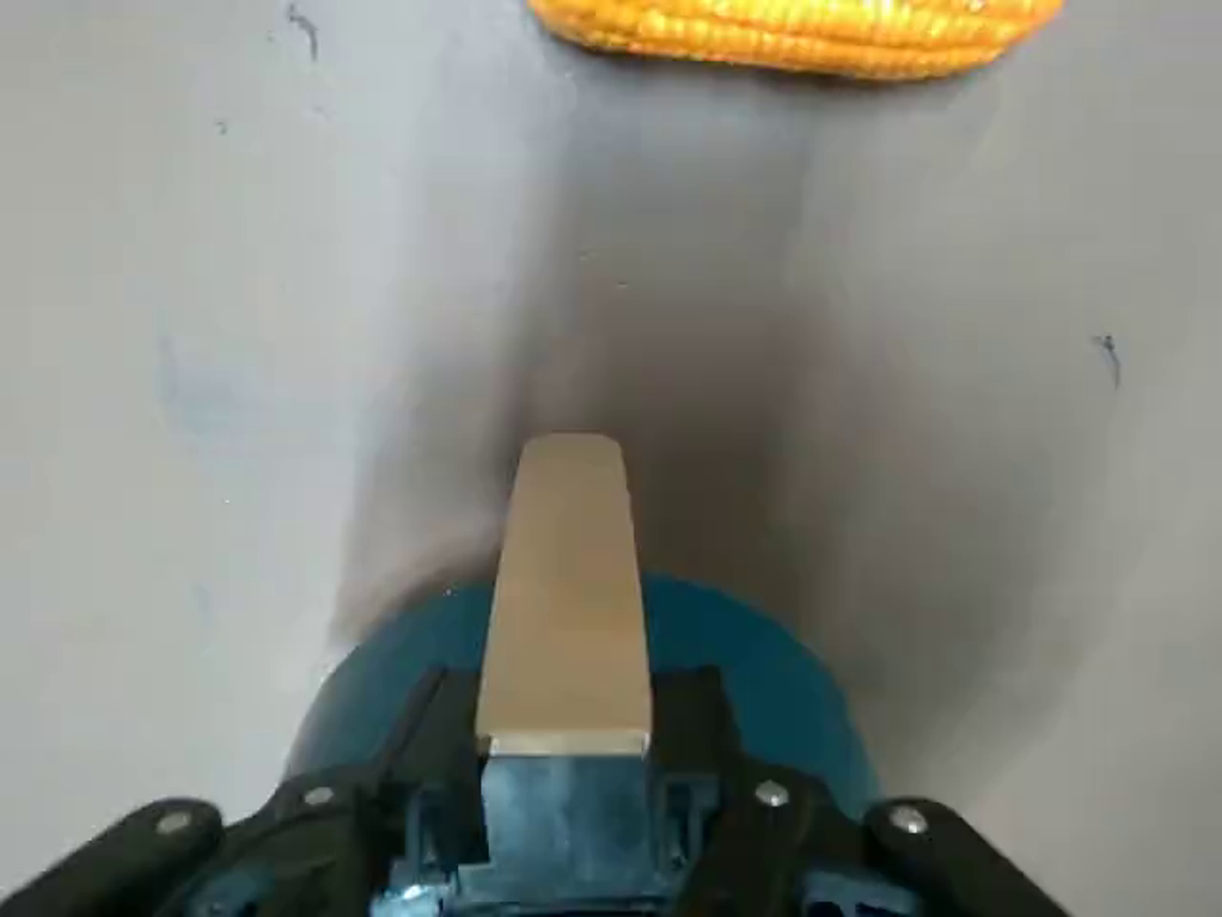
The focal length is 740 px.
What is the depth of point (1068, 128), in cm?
21.3
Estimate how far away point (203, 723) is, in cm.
30.7
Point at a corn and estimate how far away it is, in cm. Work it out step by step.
Pixel: (867, 39)
Edge pixels: (569, 40), (1020, 40)
Size in pixels = 1020 - 569 = 451 px
Actual size ≈ 11.2 cm
Distance from the camera = focal length * actual size / size in pixels = 740 * 11.2 / 451 = 18.4 cm
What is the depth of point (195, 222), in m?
0.221
